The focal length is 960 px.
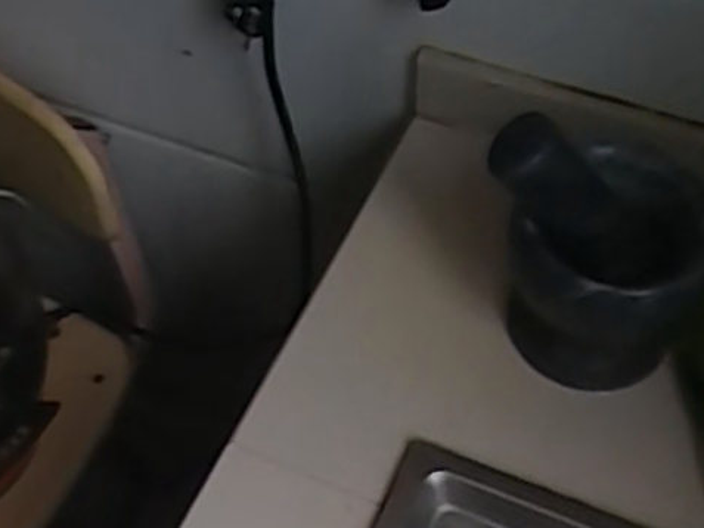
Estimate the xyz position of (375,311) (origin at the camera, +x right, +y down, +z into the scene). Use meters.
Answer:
(0.015, 0.031, 0.613)

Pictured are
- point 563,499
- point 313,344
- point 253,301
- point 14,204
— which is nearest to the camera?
point 563,499

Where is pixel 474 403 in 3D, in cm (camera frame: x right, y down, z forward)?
(7.3, 8.3, 57.0)

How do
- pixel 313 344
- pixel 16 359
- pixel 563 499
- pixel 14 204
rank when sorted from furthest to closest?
pixel 14 204
pixel 16 359
pixel 313 344
pixel 563 499

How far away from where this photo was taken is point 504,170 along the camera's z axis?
48.0 cm

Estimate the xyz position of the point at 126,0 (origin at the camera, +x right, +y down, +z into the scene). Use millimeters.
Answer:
(-182, -212, 774)

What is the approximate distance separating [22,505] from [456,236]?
622 millimetres

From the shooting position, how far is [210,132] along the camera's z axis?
84.6 centimetres

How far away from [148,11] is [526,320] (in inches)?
15.97

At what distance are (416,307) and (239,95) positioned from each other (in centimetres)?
26.9

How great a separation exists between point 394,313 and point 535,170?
6.85 inches

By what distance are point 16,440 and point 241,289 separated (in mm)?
277

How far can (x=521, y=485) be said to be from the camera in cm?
53.9

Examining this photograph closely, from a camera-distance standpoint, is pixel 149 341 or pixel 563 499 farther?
pixel 149 341

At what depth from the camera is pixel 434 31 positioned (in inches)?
25.96

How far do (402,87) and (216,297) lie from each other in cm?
31.6

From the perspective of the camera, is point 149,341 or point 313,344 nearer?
point 313,344

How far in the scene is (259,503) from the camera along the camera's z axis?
0.541 metres

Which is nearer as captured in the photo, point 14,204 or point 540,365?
point 540,365

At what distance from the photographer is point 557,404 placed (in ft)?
1.859

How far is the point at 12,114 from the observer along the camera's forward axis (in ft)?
2.488

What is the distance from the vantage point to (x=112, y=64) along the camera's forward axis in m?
0.841

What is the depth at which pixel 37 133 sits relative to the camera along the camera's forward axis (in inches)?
30.31
